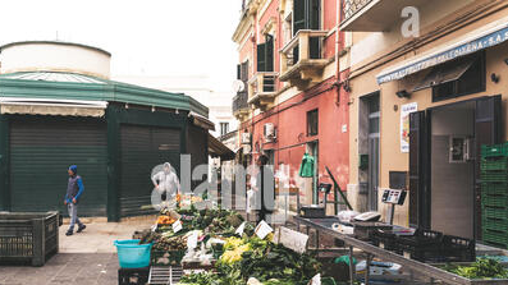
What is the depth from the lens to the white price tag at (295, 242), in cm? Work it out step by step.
Edge pixels: (278, 235), (307, 245)
Real size across the view ≈ 31.2 cm
Apparent size = √((307 - 278)² + (245 - 235)²) = 31 px
Focal length ≈ 490 px
Depth = focal length × real size / apparent size = 490 × 31.2 / 31 = 493.2 cm
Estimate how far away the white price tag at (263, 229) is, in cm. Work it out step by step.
Edge pixels: (257, 236), (269, 224)
Real size across the view ≈ 20.9 cm
Apparent size = √((269 - 257)² + (236 - 224)²) = 17 px
Depth = focal length × real size / apparent size = 490 × 20.9 / 17 = 602.4 cm
